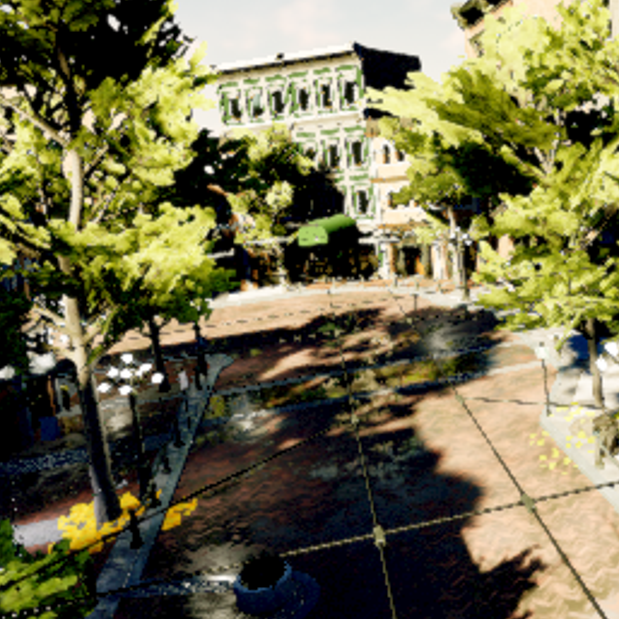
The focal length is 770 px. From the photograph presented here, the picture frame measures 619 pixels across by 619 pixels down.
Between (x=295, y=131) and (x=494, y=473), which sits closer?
(x=494, y=473)

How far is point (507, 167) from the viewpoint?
18.4 meters

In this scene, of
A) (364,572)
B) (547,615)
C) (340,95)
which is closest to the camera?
(547,615)

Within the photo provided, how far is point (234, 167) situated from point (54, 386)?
15.1 m

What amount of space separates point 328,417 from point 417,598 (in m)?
10.7

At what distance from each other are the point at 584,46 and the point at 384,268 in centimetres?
3828

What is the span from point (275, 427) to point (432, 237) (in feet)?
56.7

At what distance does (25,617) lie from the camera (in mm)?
10492

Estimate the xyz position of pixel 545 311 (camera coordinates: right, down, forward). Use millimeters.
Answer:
(5973, 71, 18895)

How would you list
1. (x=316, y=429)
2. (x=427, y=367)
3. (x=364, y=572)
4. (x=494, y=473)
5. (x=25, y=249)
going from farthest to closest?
1. (x=427, y=367)
2. (x=316, y=429)
3. (x=494, y=473)
4. (x=25, y=249)
5. (x=364, y=572)

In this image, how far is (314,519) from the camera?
18880 millimetres

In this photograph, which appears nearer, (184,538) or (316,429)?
(184,538)

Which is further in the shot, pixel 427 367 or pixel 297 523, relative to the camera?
pixel 427 367

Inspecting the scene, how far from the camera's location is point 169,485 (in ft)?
72.6

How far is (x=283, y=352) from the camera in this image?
34506 millimetres

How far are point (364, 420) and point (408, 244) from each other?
23337mm

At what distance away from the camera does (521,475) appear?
18775 mm

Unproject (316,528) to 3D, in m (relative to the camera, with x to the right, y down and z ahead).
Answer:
(0.35, 4.76, 18.40)

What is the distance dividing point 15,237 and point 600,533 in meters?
13.6

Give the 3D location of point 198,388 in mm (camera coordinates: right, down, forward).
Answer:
(-3737, 2702, 30455)

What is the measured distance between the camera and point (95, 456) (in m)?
20.3

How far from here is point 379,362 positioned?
30438mm

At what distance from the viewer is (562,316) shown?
1799 cm
